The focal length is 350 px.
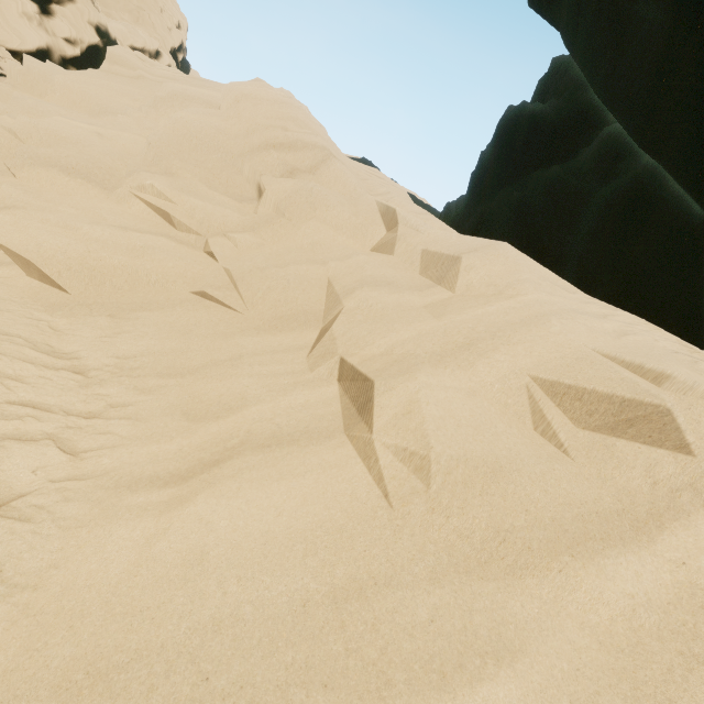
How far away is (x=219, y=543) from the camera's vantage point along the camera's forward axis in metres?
1.90

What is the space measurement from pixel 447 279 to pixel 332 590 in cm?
307

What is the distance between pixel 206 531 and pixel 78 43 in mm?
41117

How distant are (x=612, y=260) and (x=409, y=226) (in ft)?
22.3

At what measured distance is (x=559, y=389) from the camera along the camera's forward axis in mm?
2131

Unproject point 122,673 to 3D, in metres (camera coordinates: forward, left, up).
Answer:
(1.46, 0.95, -1.34)

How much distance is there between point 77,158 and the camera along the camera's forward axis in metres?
4.93

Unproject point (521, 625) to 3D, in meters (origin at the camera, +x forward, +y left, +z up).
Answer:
(1.58, -0.76, -1.22)

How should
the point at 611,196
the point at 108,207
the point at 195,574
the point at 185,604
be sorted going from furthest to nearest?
1. the point at 611,196
2. the point at 108,207
3. the point at 195,574
4. the point at 185,604

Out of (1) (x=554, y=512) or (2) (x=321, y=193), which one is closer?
(1) (x=554, y=512)

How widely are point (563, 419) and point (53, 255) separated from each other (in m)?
5.22

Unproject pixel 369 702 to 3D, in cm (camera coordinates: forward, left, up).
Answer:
(139, -7, -138)

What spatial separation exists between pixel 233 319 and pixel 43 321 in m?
1.89

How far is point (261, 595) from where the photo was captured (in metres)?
1.69

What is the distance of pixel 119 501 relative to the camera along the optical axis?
7.43ft

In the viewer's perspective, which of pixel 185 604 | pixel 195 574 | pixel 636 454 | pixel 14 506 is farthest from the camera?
pixel 14 506

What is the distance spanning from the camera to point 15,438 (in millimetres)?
2500

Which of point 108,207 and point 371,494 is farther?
point 108,207

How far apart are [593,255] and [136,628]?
1104 centimetres

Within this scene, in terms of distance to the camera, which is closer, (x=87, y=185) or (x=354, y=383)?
(x=354, y=383)

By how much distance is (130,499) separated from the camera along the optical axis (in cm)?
227

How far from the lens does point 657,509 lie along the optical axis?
181 centimetres

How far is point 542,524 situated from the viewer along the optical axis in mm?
1759
